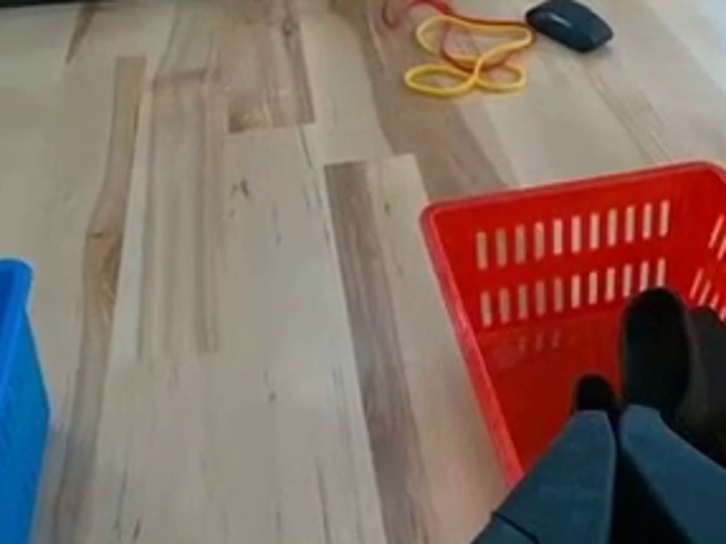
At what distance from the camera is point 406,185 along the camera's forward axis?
1.285 feet

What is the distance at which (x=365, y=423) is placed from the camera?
287 mm

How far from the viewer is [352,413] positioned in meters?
0.29

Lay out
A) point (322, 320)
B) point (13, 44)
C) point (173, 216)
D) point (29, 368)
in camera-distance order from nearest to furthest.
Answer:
1. point (29, 368)
2. point (322, 320)
3. point (173, 216)
4. point (13, 44)

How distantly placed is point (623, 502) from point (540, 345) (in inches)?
8.79

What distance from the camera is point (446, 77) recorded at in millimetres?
465

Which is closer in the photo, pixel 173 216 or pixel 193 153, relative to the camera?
pixel 173 216

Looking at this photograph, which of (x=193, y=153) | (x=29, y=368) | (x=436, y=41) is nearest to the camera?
(x=29, y=368)

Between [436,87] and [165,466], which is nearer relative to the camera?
[165,466]

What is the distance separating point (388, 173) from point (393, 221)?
0.04 meters

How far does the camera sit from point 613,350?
29.4 centimetres

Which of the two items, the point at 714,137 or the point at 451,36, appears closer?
the point at 714,137

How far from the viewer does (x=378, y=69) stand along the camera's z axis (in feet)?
1.57

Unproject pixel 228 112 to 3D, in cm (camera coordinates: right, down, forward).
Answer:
(-6.7, -8.3, 45.6)

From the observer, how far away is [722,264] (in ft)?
0.91

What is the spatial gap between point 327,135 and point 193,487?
20.9 centimetres

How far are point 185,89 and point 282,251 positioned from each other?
0.16 m

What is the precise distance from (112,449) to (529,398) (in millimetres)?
140

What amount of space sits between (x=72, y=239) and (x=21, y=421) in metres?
0.13

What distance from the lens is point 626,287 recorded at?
30.4 cm

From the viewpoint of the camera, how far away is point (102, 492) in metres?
0.28

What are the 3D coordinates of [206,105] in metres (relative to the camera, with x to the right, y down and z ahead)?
(-0.079, -0.088, 0.464)

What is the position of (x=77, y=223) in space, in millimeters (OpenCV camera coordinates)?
(-121, -20, 393)
